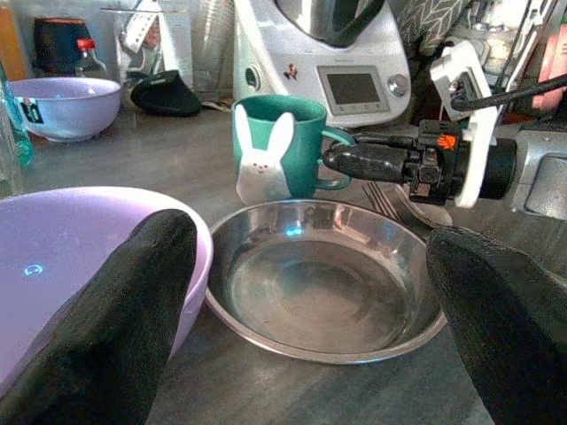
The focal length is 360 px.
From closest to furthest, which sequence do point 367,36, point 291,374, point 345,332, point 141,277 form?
point 141,277 → point 291,374 → point 345,332 → point 367,36

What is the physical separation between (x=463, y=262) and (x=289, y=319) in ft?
0.50

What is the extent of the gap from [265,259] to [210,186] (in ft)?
0.45

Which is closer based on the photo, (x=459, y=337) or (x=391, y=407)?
(x=459, y=337)

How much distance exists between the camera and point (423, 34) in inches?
30.47

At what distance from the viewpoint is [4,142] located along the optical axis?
28.2 cm

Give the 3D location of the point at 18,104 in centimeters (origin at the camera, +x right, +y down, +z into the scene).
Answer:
(-29.2, -11.5, 38.7)

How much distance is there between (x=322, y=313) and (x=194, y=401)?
91mm

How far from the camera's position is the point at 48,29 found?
0.49m

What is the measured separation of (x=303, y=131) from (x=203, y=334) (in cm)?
16.3

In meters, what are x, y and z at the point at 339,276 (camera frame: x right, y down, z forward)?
(0.037, 0.047, 0.257)

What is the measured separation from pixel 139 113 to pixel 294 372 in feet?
1.70

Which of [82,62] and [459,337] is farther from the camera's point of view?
[82,62]

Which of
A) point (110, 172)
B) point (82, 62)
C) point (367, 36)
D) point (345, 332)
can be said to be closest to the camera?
point (345, 332)

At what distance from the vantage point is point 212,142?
0.49 meters

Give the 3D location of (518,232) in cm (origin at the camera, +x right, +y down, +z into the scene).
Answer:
(22.0, 2.1, 34.0)

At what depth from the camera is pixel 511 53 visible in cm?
75.8

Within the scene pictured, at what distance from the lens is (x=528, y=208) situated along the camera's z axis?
250 mm

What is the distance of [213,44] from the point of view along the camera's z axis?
64.3 cm

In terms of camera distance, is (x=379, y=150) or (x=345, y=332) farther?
(x=379, y=150)

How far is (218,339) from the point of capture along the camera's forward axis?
0.20m

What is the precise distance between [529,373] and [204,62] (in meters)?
0.69

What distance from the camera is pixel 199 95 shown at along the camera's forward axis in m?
0.65
